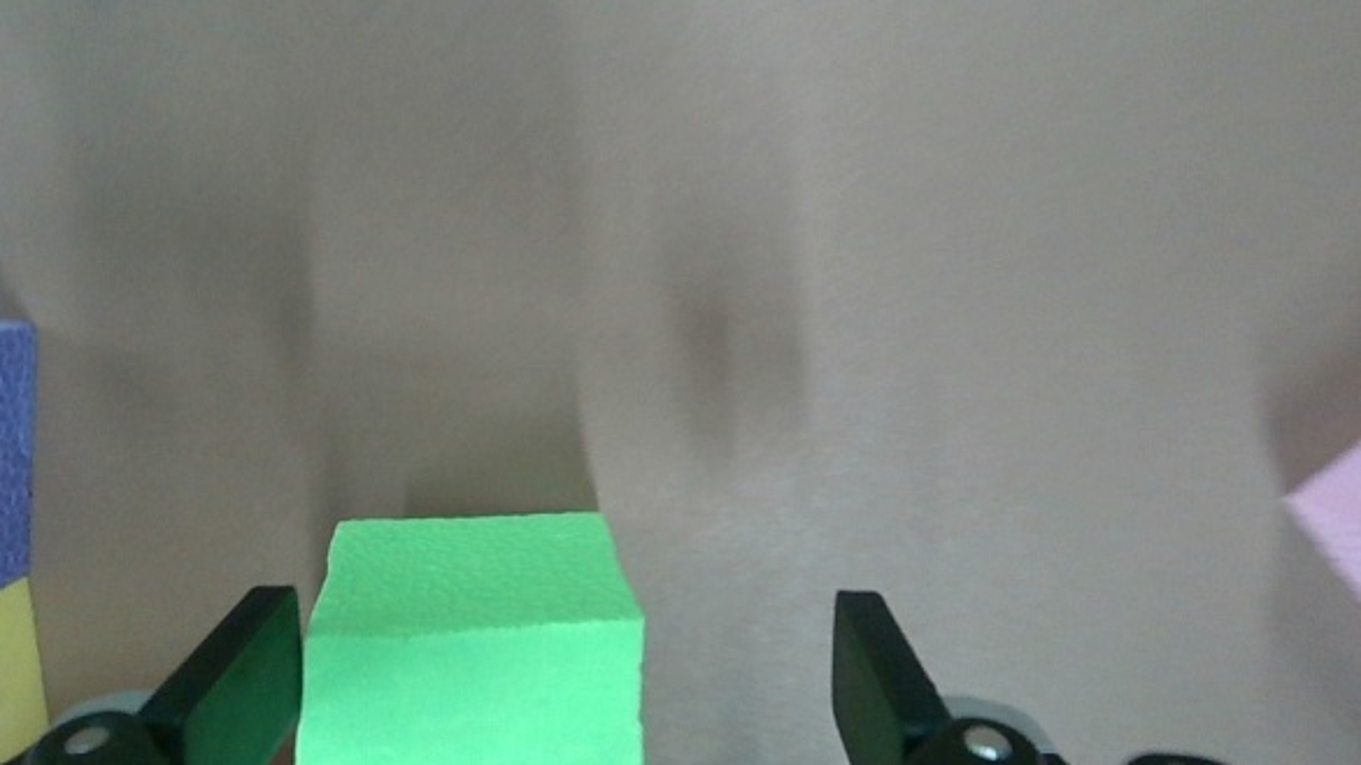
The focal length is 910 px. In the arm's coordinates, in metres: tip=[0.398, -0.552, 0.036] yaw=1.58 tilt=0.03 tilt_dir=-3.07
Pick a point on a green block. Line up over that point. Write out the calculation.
Green block: at (473, 675)
Going straight down, the gripper lands at: (567, 641)
Offset right in the picture: about -0.015 m
Offset up in the picture: about 0.000 m
Picture right, in the arm's axes = (cos(yaw), sin(yaw)) = (cos(1.58), sin(1.58)) = (-0.009, 1.000)
Picture up, in the arm's axes = (-sin(yaw), cos(yaw)) = (-1.000, -0.009)
Move = offset right * picture right + offset up * picture up = -0.015 * (-0.009, 1.000) + 0.000 * (-1.000, -0.009) = (0.000, -0.015) m
Goal = tip + move = (0.398, -0.552) + (0.000, -0.015) = (0.398, -0.567) m
Distance to move = sqrt(0.000^2 + (-0.015)^2) = 0.015 m
Already lined up (within 0.02 m)? 0.015 < 0.02, so yes
